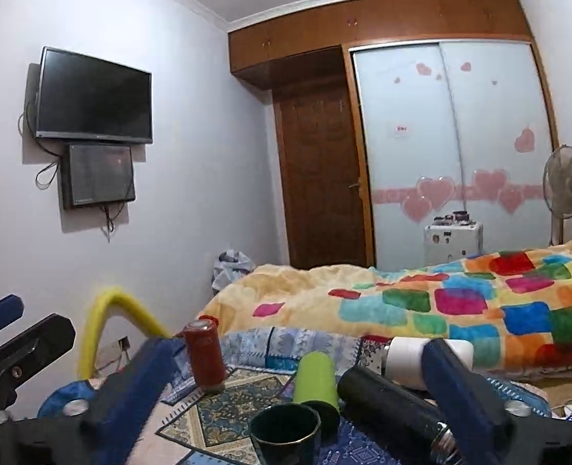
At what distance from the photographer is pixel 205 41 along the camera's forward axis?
2.177 m

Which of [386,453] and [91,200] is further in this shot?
[91,200]

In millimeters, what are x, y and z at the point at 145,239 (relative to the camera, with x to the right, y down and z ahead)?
(-771, 28, 1626)

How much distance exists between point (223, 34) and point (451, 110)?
201.2cm

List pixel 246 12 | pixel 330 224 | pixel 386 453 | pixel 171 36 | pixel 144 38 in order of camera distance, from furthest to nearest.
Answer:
1. pixel 330 224
2. pixel 246 12
3. pixel 171 36
4. pixel 144 38
5. pixel 386 453

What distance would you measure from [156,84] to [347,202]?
1.940m

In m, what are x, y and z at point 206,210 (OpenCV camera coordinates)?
(-0.553, -0.156, 2.167)

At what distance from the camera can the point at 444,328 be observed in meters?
0.703

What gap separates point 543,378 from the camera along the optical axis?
541 millimetres

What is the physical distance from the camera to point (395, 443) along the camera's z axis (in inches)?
12.39

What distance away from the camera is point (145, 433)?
1.216 feet

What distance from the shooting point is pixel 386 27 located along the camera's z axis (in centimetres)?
198.3

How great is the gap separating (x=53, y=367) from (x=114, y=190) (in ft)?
2.839

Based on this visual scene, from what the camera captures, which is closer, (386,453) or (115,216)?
(386,453)

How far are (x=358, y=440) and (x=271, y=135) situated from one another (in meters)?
3.086

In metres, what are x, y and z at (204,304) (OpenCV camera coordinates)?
(-0.548, 0.472, 2.041)

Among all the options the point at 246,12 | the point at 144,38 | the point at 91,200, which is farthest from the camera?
the point at 246,12

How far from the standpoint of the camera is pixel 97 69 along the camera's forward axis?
121.0cm

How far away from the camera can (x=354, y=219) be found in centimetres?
291.2

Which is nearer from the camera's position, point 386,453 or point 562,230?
point 386,453

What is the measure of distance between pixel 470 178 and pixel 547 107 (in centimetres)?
89.2

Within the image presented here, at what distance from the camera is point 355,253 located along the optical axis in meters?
2.940

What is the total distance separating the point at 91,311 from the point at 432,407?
1441 mm
